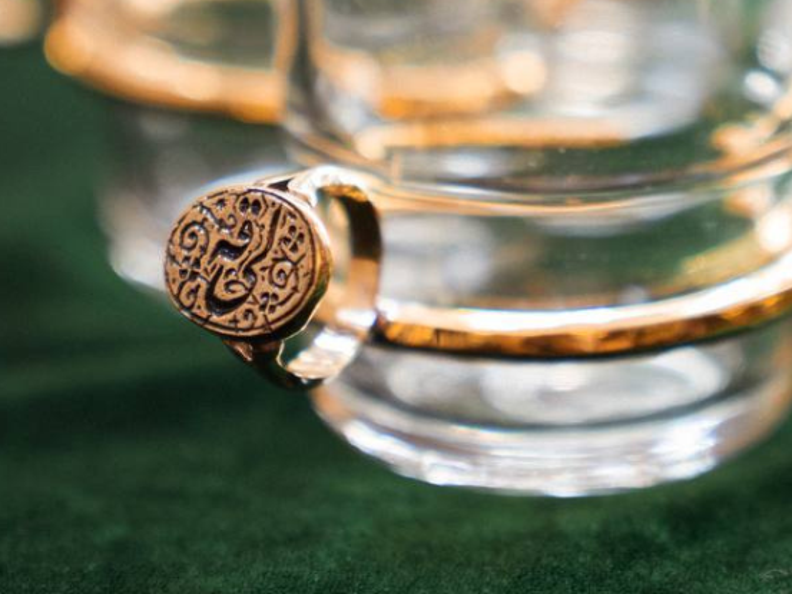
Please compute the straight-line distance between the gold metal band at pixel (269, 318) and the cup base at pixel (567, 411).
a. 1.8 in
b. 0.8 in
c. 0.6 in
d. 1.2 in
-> a
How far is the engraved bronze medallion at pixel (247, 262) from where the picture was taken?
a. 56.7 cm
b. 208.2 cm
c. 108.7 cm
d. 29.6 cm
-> d
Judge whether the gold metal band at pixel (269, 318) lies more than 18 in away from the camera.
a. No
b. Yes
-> a
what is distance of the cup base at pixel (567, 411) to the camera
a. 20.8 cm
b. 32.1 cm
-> b
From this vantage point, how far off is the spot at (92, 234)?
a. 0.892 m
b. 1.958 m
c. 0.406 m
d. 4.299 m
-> c
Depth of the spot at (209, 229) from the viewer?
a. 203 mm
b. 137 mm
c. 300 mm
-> c
